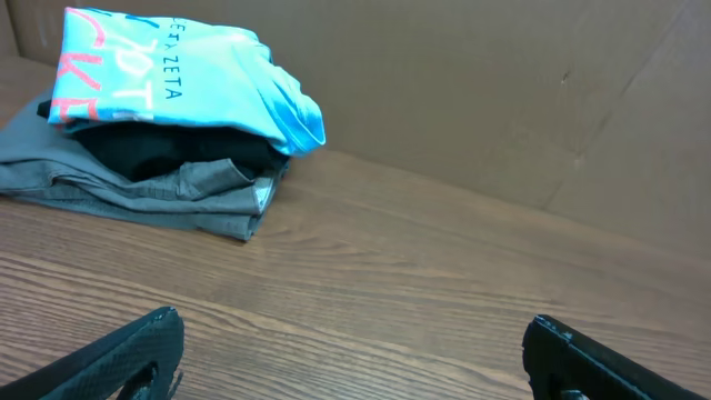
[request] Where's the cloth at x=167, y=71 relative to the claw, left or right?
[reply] left
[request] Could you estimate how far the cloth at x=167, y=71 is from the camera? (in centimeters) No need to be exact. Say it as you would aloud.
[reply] thirty-four centimetres
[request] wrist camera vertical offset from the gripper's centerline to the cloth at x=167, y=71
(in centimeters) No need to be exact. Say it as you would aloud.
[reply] three centimetres up
